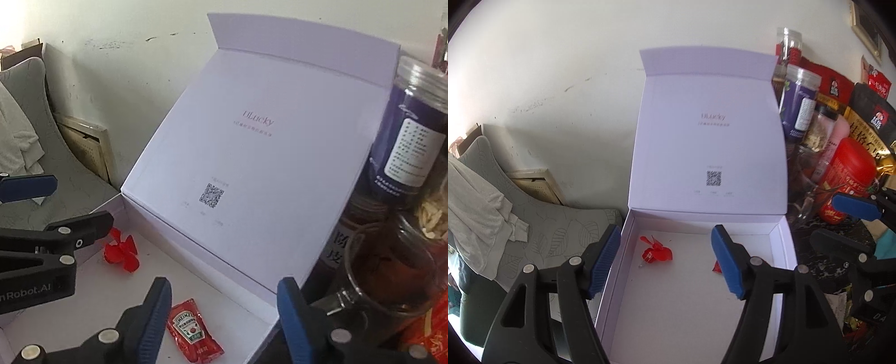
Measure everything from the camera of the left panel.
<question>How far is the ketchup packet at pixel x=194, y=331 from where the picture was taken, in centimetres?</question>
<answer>21.7</answer>
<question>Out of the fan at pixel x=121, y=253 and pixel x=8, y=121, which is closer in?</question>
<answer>fan at pixel x=121, y=253</answer>
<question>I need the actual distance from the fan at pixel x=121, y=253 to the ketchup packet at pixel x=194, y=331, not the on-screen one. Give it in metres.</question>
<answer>0.118</answer>
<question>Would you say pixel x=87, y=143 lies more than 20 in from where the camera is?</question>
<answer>yep</answer>
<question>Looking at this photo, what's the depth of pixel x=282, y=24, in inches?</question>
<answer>9.8</answer>
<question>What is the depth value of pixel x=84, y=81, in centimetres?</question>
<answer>71.7</answer>
